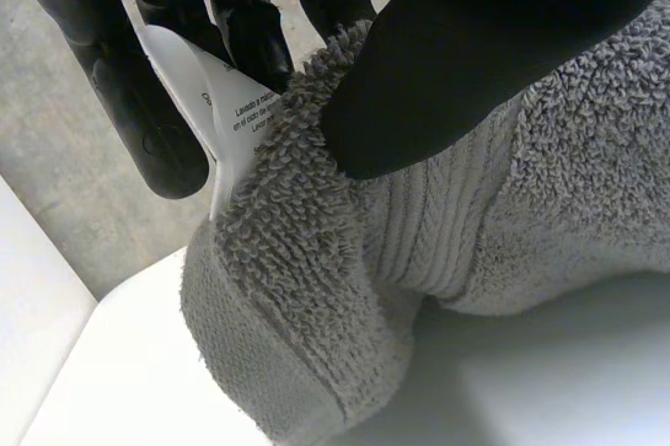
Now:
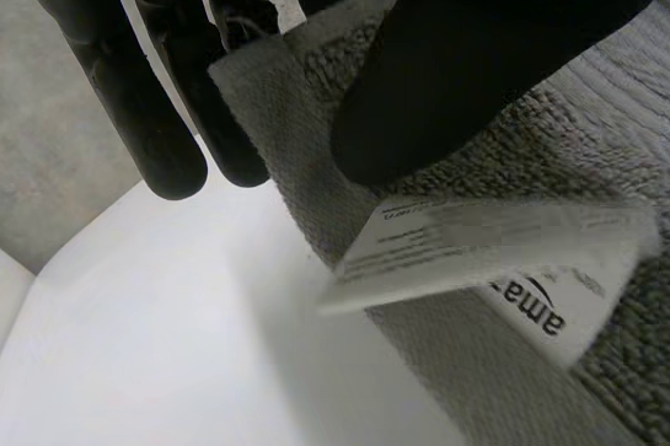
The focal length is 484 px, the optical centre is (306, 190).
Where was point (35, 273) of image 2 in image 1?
[98, 300]
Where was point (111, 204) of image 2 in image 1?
[169, 253]
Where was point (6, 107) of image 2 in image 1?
[108, 164]
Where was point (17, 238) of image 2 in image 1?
[90, 268]
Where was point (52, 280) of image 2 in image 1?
[113, 309]
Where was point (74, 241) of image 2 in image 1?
[134, 279]
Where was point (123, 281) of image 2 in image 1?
[173, 325]
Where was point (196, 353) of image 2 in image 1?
[222, 392]
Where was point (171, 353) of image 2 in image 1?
[204, 388]
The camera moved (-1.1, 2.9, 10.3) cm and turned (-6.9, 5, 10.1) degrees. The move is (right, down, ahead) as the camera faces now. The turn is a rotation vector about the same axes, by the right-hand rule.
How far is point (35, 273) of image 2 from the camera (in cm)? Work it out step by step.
In image 1: (98, 300)
Lens distortion: small
Corrected for the turn = (98, 300) rotated by (6.9, -5, -10.1) degrees = (70, 282)
Shift in x = 70 - 35 = 35 px
Pixels from centre = 70 - 306 = -236 px
Depth = (focal length * move right - pixels from centre * move ahead) / shift = (484 * (-1.1) - (-236) * 10.3) / 35 = (-532.4 - (-2430.8)) / 35 = 1898.4 / 35 = 54.2 cm
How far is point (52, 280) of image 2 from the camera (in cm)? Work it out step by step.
In image 1: (113, 309)
Lens distortion: small
Corrected for the turn = (113, 309) rotated by (6.9, -5, -10.1) degrees = (88, 288)
Shift in x = 88 - 52 = 36 px
Pixels from centre = 88 - 306 = -218 px
Depth = (focal length * move right - pixels from centre * move ahead) / shift = (484 * (-1.1) - (-218) * 10.3) / 36 = (-532.4 - (-2245.4)) / 36 = 1713 / 36 = 47.6 cm
